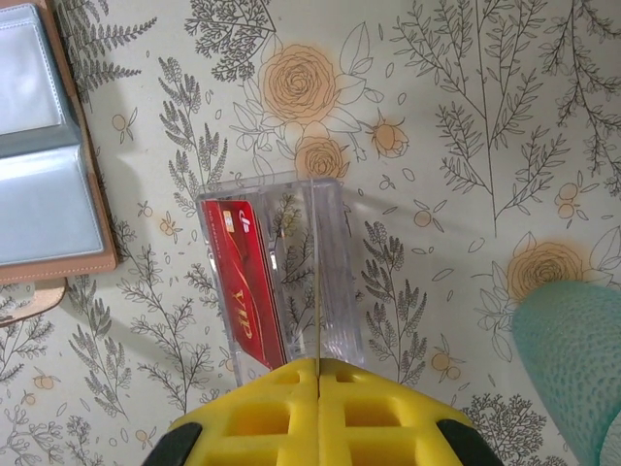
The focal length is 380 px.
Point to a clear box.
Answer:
[336, 292]

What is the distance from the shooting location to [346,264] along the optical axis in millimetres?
220

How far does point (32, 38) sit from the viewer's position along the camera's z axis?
19.5 cm

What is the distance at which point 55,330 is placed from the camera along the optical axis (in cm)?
24.7

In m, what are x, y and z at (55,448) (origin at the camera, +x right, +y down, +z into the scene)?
(-0.185, 0.155, 0.269)

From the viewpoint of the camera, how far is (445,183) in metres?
0.205

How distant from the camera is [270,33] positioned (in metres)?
0.195

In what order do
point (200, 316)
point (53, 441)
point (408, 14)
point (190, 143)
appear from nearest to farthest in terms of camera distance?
point (408, 14) < point (190, 143) < point (200, 316) < point (53, 441)

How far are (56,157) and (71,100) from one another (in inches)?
1.29

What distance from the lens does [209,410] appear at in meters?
0.067

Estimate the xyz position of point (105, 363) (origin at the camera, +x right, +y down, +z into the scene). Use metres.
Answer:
(-0.138, 0.087, 0.249)

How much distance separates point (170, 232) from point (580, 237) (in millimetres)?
232

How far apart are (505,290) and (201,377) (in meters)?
0.195

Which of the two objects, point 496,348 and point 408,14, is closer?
point 408,14

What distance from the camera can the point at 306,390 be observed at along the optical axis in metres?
0.073

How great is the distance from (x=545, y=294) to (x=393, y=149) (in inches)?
4.35

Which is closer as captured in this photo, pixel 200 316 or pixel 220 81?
pixel 220 81

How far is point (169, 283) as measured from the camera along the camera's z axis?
0.232 metres
